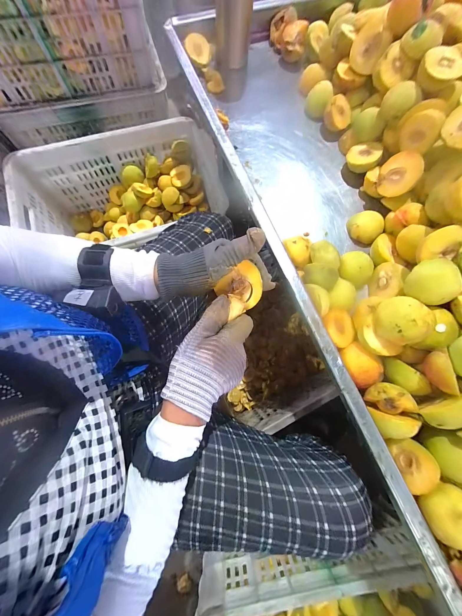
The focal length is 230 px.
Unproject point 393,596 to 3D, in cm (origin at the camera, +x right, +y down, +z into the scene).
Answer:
(31.5, 56.1, 44.2)

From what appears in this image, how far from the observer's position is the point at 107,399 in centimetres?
23.8

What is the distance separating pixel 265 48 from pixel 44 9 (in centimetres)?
49.5

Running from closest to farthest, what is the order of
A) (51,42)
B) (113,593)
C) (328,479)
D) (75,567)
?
(75,567) → (113,593) → (328,479) → (51,42)

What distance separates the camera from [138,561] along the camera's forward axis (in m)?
0.201

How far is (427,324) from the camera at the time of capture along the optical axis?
292 mm

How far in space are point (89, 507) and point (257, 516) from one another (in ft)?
0.621

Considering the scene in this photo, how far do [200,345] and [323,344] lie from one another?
18.7 cm

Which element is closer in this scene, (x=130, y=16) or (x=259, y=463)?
(x=259, y=463)

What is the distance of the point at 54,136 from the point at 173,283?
799 millimetres

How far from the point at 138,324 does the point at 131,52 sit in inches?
29.31

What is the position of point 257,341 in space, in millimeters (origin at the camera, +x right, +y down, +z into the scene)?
(82, 102, 702)

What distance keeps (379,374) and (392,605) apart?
0.482 metres

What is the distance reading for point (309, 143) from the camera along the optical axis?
19.48 inches

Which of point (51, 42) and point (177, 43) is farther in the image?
point (51, 42)

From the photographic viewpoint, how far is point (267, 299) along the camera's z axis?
763 mm

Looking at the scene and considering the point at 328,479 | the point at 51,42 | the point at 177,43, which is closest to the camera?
the point at 328,479

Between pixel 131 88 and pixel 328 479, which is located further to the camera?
pixel 131 88

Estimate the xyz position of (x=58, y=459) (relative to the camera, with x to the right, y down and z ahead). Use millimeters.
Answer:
(-130, 114, 171)

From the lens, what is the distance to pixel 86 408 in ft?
0.689

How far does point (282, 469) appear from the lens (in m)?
0.290

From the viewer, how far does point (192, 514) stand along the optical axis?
280 mm

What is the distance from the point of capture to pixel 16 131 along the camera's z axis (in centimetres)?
65.3
